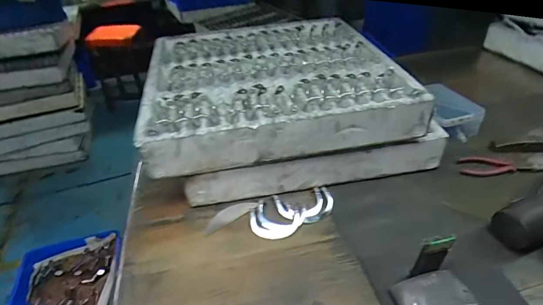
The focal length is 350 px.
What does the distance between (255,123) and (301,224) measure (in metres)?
0.218

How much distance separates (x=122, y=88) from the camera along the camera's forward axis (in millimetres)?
2604

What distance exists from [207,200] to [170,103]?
0.214 meters

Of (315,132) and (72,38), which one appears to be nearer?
(315,132)

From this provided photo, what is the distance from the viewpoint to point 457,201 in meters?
0.733

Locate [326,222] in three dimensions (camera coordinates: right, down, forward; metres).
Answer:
(0.107, 0.135, 0.674)

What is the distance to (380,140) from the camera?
679mm

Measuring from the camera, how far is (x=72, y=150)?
2111mm

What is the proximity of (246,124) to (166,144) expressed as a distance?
0.139 m

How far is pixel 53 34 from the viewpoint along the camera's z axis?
1652 mm

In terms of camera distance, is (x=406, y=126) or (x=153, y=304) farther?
(x=406, y=126)

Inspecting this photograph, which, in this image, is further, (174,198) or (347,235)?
(174,198)

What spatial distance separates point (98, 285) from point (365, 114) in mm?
1213

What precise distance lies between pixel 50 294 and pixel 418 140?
1348mm

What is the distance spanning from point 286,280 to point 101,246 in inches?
44.56

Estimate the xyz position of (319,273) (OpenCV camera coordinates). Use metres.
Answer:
(0.080, 0.202, 0.584)

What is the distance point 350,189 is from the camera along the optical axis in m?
0.738

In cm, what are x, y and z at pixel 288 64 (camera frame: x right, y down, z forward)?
(4.0, -20.7, 81.9)

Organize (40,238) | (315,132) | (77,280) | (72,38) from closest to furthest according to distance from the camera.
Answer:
(315,132)
(77,280)
(40,238)
(72,38)

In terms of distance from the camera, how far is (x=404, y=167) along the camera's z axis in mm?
754

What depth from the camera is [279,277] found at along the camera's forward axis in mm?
577

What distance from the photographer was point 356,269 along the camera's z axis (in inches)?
22.96

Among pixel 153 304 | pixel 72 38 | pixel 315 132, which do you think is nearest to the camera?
pixel 153 304
